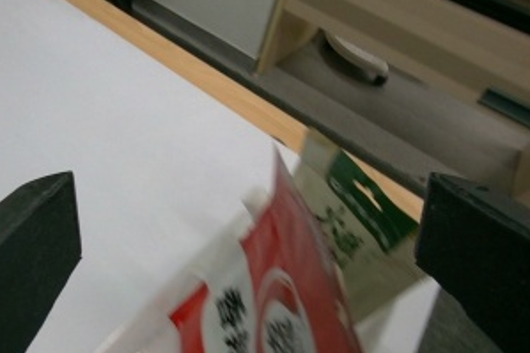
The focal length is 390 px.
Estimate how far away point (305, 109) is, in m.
1.639
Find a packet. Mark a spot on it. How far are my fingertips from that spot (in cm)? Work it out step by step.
Where the fingertips would meet: at (244, 185), depth ≈ 11.2 cm
Packet: at (369, 229), depth ≈ 28.7 cm
Forward = object depth − fingertip depth = 28.7 − 11.2 = 17.5 cm
Right of the fingertips ≈ 10.7 cm
Down from the fingertips ≈ 4.4 cm
Total distance = √(forward² + right² + down²) = √(17.5² + 10.7² + 4.4²) = 21.0 cm
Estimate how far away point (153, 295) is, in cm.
35.0
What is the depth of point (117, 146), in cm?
46.6
